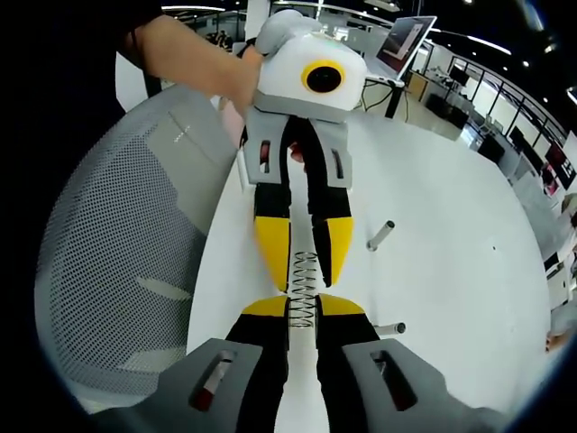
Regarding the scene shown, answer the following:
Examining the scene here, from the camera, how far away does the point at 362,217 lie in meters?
0.275

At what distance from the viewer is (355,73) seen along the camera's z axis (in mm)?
93

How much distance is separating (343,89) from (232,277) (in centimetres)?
21.5

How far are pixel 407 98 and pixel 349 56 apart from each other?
521.1 centimetres

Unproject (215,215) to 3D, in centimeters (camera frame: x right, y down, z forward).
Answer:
(-11.4, 0.3, 25.5)

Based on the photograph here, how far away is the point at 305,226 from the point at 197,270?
0.165 metres

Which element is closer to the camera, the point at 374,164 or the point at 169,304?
the point at 169,304

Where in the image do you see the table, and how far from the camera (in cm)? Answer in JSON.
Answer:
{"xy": [230, 271], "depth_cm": 20.9}

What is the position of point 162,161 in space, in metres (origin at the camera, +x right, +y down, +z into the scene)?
(-0.175, -0.068, 0.198)

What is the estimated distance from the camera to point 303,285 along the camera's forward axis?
126mm

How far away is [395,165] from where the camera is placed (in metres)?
0.369

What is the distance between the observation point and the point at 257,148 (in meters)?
0.121

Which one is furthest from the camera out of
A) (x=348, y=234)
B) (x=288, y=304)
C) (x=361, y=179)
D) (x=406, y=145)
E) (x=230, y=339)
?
(x=406, y=145)

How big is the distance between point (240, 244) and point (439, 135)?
2.598 ft

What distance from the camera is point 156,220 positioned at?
18.5cm

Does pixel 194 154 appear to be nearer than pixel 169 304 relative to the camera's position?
No

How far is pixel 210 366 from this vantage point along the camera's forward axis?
42 mm

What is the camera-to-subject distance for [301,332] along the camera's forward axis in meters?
0.176

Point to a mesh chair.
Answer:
(127, 271)
